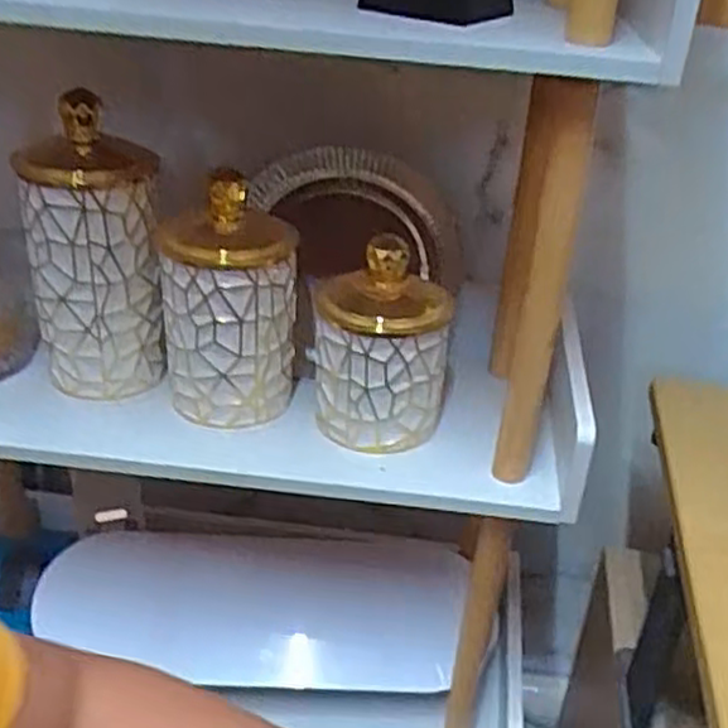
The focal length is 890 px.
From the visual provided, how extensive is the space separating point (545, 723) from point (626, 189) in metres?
0.618

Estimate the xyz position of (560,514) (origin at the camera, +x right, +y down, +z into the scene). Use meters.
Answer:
(0.144, 0.110, 0.641)

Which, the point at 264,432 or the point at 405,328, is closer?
the point at 405,328

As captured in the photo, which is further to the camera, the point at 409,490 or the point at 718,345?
the point at 718,345

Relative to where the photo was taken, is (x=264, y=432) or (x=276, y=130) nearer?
(x=264, y=432)

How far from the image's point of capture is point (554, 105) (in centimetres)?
57.3

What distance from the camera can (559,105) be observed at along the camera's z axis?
0.575 meters

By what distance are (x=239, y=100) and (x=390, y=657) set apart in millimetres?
621

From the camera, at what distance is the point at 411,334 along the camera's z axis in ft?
2.142

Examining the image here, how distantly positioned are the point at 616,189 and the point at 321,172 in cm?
29.7

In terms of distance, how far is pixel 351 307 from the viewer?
666 mm

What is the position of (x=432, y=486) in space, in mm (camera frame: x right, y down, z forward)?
(51, 91, 657)

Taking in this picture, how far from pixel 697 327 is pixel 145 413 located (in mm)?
595

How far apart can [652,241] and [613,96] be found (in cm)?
18.9

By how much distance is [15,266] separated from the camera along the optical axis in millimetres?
920

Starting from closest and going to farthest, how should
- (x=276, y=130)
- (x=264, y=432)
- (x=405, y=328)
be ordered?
1. (x=405, y=328)
2. (x=264, y=432)
3. (x=276, y=130)

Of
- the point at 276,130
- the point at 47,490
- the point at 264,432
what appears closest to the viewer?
the point at 264,432

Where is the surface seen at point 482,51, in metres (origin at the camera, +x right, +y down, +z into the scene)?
(0.070, -0.184, 0.528)

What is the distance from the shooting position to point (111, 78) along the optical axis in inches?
38.73

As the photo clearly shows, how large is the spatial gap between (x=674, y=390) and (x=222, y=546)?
0.516m

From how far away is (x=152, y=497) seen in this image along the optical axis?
1013 mm

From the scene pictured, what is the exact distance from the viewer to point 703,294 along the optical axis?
951 millimetres

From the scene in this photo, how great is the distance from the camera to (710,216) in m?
0.899
